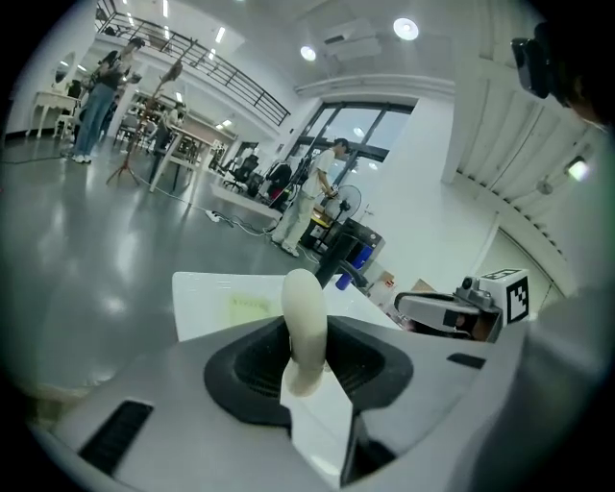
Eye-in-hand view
From where the picture was taken, the surface at 259,282 is about 0.31 m away.
The nearer to the camera, of the surface at 216,184 and the surface at 231,151, is the surface at 216,184.
As far as I can tell, the surface at 437,265 is 1.87 m from the camera.
As far as I can tell, the surface at 342,215 is 2.88 m from the camera.
